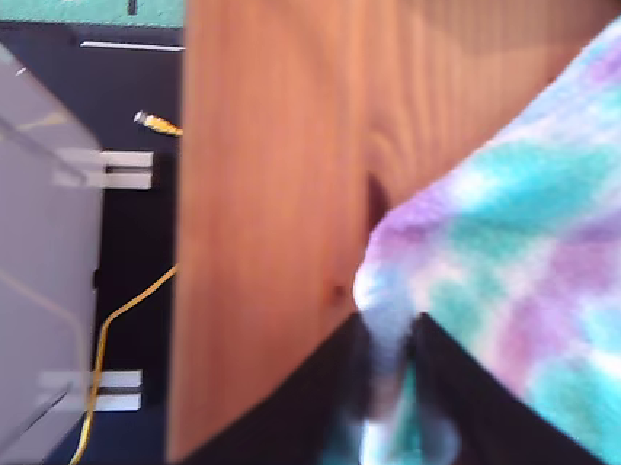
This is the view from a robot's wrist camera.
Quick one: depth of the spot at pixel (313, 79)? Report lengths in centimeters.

Approximately 15.0 centimeters

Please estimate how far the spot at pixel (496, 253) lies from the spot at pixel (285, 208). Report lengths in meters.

Approximately 0.049 meters

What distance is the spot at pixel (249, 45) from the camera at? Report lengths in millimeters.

Approximately 150 millimeters

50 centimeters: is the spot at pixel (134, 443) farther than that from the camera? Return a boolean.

True

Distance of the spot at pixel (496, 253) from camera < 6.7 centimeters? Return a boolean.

False

